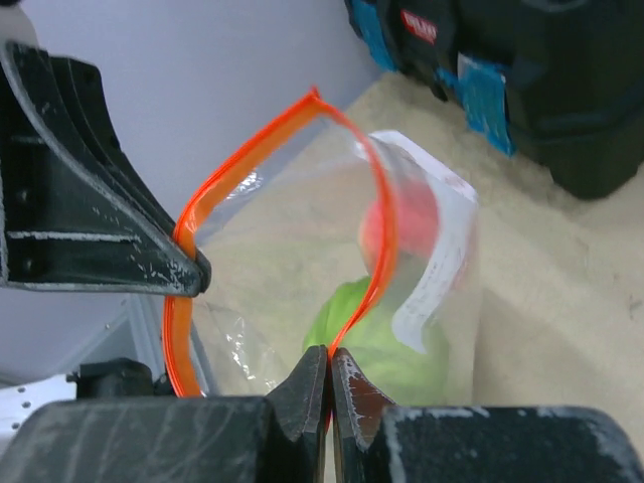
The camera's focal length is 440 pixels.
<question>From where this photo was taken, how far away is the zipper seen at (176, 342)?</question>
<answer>20.0 centimeters</answer>
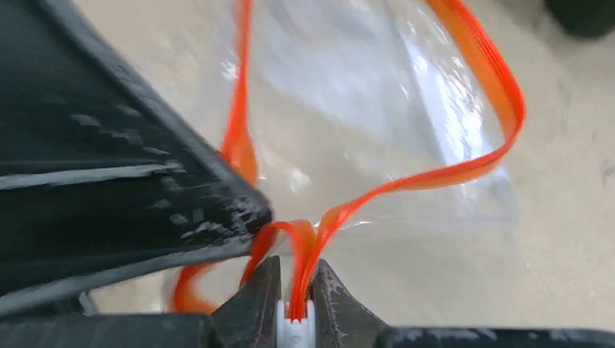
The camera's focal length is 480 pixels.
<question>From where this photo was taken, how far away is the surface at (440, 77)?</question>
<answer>37.9 centimeters</answer>
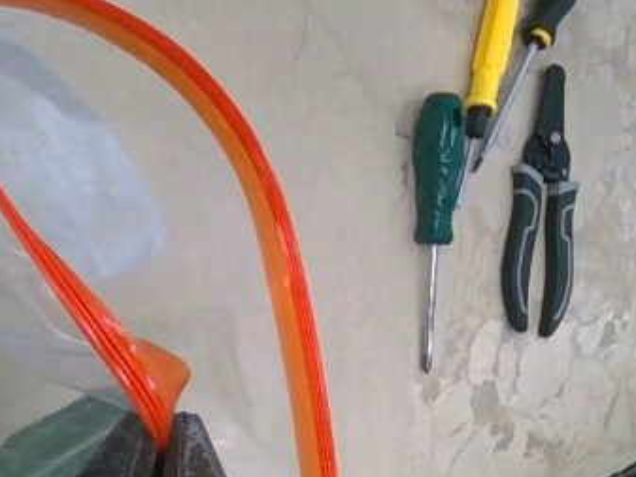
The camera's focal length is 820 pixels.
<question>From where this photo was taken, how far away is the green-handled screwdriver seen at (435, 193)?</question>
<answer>47.8 centimeters</answer>
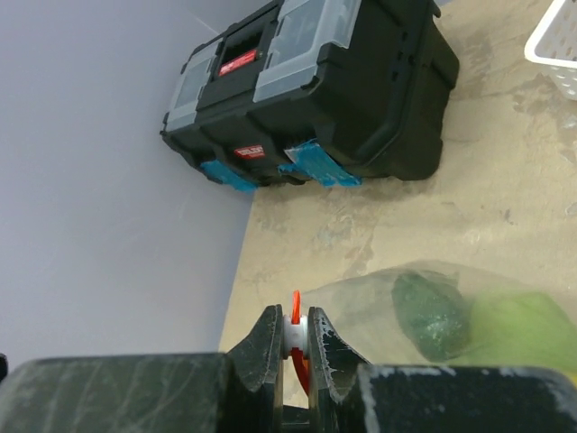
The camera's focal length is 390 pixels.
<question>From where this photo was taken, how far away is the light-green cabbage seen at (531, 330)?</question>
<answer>34.6 centimeters</answer>
